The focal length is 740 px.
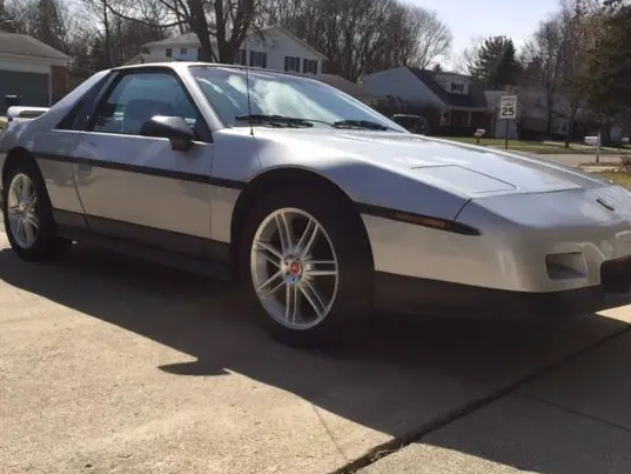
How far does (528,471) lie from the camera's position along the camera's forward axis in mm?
2592

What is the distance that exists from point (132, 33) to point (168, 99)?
64.9m

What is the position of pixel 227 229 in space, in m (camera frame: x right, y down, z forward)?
(-0.47, -0.04, 3.96)

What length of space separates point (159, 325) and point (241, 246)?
65 cm

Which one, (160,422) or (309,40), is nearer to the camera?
(160,422)

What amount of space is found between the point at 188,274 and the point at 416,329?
1.81 m

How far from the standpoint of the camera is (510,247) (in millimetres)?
3073

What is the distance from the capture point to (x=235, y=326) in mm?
4061

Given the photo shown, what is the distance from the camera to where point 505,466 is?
2.62 meters

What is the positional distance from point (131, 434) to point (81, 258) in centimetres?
316

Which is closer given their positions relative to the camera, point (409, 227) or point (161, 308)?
point (409, 227)

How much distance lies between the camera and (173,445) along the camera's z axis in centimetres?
264

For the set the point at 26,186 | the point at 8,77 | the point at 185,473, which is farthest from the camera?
the point at 8,77

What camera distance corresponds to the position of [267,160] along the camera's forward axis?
376 cm

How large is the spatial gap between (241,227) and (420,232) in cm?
110

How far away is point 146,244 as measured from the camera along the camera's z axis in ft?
14.6

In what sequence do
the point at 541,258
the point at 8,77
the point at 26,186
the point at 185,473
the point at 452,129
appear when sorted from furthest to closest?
the point at 452,129, the point at 8,77, the point at 26,186, the point at 541,258, the point at 185,473

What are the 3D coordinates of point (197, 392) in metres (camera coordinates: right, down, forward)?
(-0.50, 0.66, 3.12)

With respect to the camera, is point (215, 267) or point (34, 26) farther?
point (34, 26)

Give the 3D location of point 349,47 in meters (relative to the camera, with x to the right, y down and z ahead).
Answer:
(3.54, -19.70, 77.08)

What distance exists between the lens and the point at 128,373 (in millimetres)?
3308

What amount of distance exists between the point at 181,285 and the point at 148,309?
0.61 m

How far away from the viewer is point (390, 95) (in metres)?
64.9
